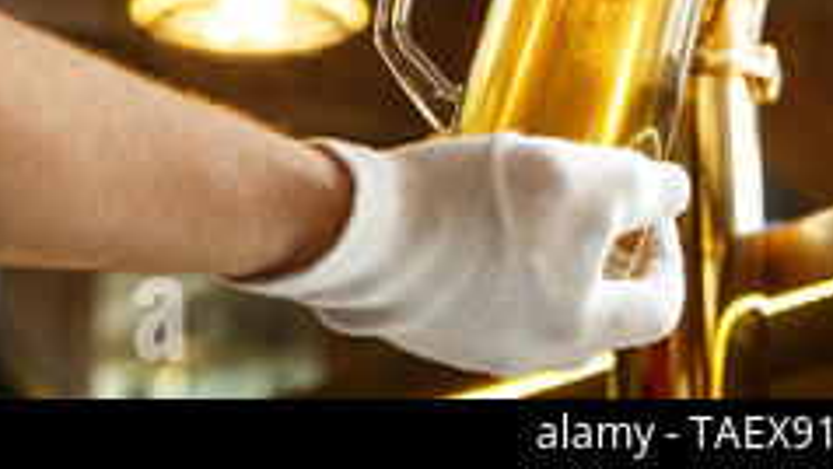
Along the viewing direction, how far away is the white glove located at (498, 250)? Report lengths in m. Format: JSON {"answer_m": 1.048}
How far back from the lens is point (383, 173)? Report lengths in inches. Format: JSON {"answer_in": 40.8}
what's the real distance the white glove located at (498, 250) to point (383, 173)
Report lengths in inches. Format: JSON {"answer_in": 2.0}
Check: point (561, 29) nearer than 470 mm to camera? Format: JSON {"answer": false}
